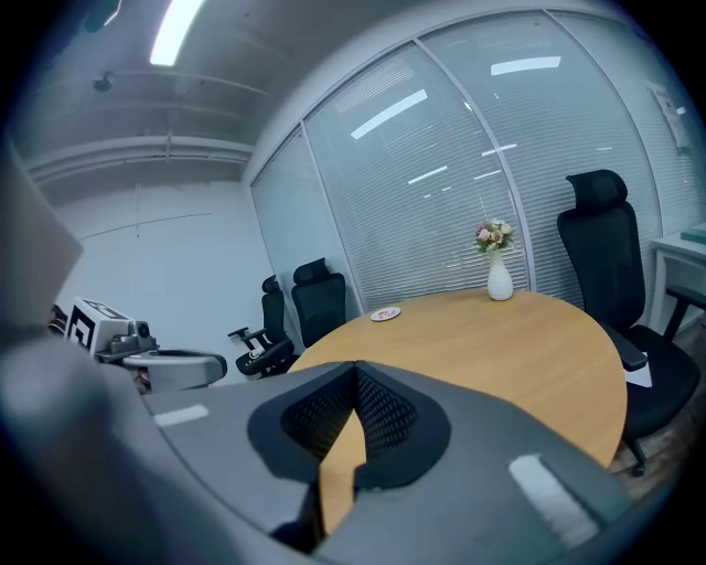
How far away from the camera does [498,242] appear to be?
46.0 cm

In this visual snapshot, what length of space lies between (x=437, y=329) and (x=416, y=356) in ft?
0.514

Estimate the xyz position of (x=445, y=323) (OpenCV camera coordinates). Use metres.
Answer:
(0.323, 0.157, 0.544)

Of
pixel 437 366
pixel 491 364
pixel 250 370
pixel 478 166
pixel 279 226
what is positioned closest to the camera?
pixel 491 364

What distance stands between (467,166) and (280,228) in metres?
1.606

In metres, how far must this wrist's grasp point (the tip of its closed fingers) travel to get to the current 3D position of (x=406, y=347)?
0.454

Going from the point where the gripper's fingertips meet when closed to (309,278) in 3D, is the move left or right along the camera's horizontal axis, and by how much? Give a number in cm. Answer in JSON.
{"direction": "left", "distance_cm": 35.7}

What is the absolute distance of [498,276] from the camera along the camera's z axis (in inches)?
20.41

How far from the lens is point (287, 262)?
1.637 meters

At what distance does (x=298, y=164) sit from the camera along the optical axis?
1.229 m

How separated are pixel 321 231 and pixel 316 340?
34.24 inches

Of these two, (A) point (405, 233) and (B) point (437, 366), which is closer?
(B) point (437, 366)

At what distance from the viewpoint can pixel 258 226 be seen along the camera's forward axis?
5.956ft

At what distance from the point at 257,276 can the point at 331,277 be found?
3.749 feet

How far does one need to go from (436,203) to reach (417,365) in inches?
30.95

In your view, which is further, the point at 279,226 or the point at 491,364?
the point at 279,226

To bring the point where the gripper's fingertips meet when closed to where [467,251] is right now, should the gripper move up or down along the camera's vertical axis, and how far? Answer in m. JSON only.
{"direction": "up", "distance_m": 0.204}

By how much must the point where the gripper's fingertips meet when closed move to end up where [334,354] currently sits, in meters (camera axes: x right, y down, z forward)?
(-0.067, 0.221, 0.473)

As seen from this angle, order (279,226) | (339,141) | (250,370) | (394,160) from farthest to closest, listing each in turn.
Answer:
(279,226), (250,370), (339,141), (394,160)

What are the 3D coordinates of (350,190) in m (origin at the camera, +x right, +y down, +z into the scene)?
(-0.032, -0.612, 1.053)

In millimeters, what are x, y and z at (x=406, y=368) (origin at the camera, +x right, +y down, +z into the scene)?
(136, 232, 399)

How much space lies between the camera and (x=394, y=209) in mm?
925

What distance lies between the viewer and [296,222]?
1416 mm

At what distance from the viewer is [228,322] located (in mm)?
1545

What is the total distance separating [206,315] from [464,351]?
2.132 meters

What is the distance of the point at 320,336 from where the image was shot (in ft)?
4.111

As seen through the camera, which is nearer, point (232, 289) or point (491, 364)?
point (491, 364)
